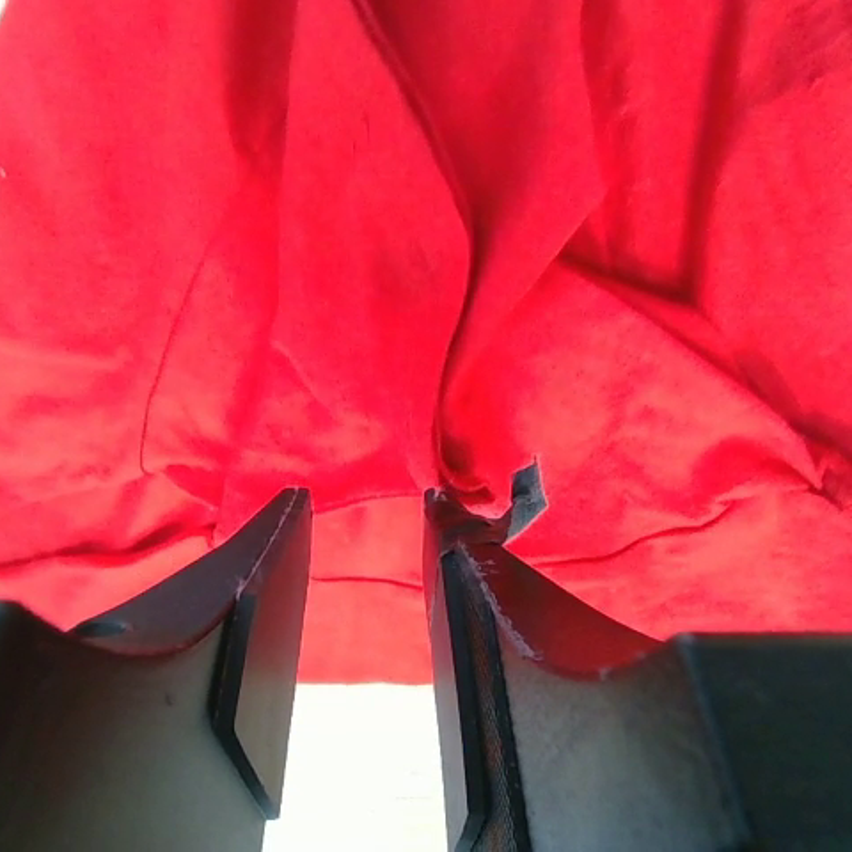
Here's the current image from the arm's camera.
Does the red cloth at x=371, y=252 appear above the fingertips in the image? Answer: Yes.
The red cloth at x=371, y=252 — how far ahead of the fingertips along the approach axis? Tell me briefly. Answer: Estimated 5.6 cm.
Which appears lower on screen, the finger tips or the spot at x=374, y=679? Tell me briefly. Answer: In the picture, the spot at x=374, y=679 appears lower than the finger tips.
